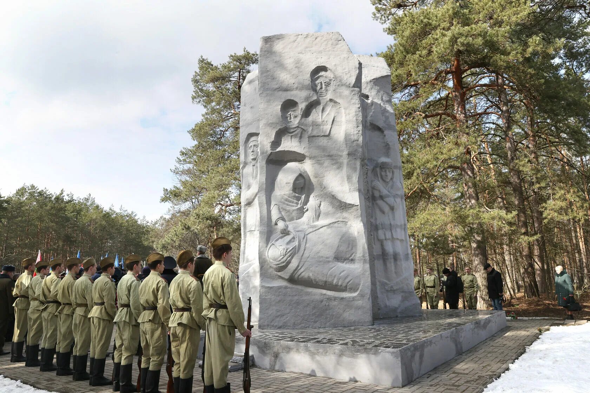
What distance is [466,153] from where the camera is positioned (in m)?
13.5

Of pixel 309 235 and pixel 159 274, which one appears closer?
pixel 159 274

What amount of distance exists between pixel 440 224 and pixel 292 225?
21.6 ft

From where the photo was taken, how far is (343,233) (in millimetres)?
7176

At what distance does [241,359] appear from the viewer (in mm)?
5770

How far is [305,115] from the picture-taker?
7668mm

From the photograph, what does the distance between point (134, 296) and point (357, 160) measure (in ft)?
14.3

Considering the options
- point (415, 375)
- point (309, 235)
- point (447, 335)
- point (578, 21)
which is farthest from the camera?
point (578, 21)

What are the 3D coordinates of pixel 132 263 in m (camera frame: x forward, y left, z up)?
(5.21, 2.04, -0.84)

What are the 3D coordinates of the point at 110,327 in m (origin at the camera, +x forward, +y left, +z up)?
(5.36, 2.38, -1.69)

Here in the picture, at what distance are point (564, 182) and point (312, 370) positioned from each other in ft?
42.2

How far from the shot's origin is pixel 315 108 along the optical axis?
7.73 meters

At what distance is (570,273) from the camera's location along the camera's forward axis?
27.5 meters

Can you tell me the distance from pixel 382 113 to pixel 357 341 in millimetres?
5535

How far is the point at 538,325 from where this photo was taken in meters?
10.1

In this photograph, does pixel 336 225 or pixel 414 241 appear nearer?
pixel 336 225

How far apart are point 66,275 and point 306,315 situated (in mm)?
3692

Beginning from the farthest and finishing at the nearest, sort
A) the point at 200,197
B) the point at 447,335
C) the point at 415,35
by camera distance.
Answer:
the point at 200,197, the point at 415,35, the point at 447,335

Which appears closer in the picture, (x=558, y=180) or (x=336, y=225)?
(x=336, y=225)

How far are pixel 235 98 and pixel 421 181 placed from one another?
11.5 m

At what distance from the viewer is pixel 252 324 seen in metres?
7.47

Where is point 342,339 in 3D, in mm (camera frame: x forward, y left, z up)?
(5496, -634, -1891)

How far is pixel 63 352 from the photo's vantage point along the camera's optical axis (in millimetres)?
5781
